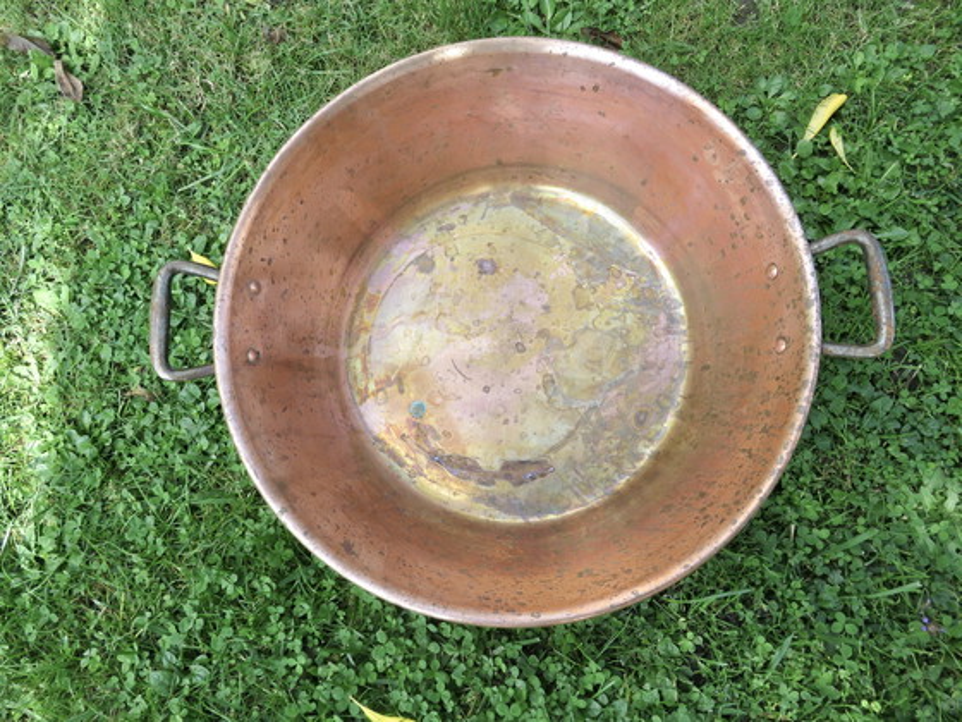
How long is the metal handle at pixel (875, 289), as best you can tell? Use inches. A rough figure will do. It's 3 inches long.
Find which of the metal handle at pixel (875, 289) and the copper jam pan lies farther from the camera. I'd go with the copper jam pan.
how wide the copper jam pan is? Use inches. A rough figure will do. About 16 inches across.
